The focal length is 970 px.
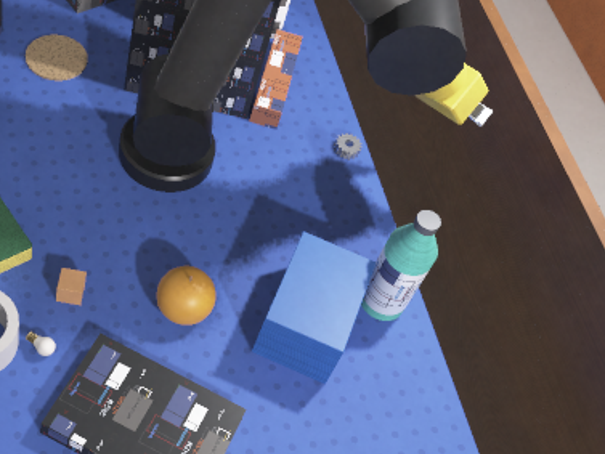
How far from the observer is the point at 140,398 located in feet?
3.754

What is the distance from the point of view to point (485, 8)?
1.388m

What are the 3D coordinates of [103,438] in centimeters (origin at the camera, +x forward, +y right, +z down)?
(110.4, -22.9, 24.4)

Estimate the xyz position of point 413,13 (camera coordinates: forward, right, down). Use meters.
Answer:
(1.044, 0.116, -0.226)

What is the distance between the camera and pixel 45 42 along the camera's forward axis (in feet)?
4.829

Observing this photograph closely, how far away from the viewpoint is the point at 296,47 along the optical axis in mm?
1543

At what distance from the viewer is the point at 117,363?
45.80 inches

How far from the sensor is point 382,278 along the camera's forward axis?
1266 millimetres

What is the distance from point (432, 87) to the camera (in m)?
1.106

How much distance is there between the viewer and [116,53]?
149.9 centimetres

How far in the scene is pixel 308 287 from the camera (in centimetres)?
122.2

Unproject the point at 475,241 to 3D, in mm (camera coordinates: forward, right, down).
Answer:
(1453, 251, 21)
